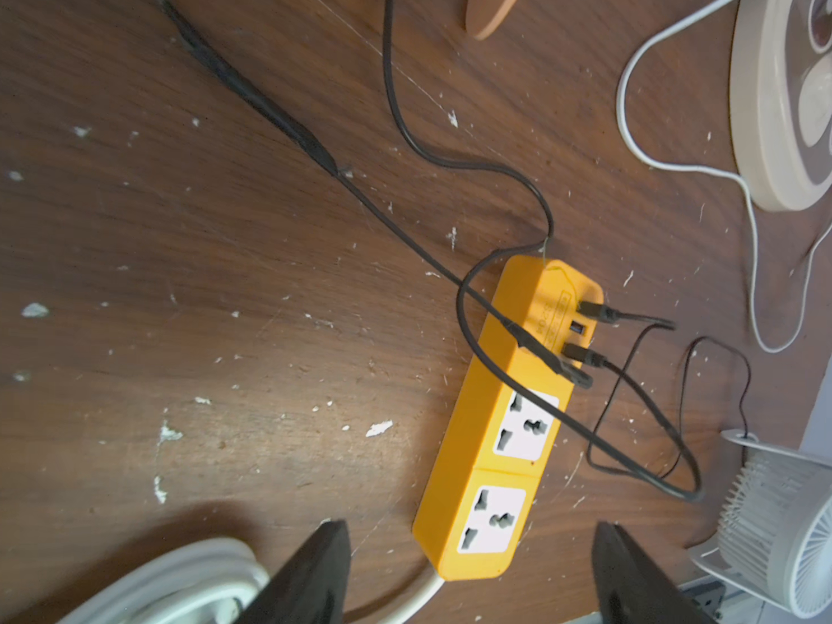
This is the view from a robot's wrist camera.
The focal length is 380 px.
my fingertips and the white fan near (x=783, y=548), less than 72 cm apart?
Yep
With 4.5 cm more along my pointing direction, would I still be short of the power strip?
Yep
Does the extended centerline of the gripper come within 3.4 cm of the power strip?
Nope
